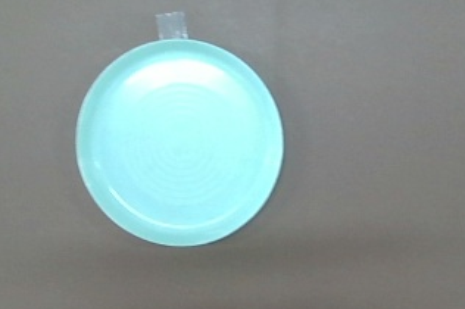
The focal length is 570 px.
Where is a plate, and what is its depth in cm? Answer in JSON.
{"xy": [180, 127], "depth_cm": 52.1}
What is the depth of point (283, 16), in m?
0.505
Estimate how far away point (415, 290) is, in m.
0.543
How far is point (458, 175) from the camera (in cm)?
52.4
